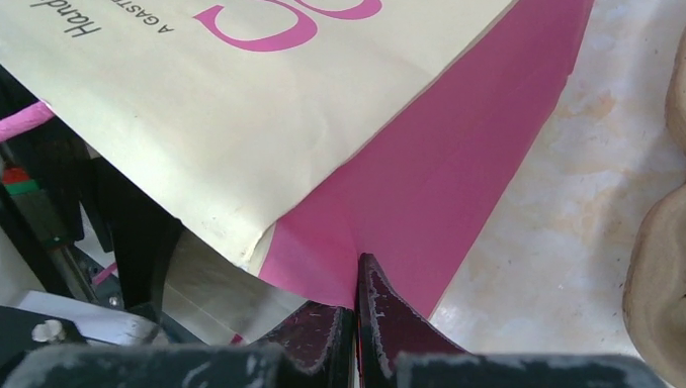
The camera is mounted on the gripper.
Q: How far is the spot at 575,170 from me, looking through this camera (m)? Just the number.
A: 0.284
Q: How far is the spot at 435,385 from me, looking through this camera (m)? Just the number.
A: 0.031
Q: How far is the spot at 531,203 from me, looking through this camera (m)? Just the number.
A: 0.294
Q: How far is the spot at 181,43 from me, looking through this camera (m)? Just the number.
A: 0.122
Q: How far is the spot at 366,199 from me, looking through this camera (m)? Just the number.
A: 0.121
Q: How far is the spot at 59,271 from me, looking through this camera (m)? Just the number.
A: 0.156
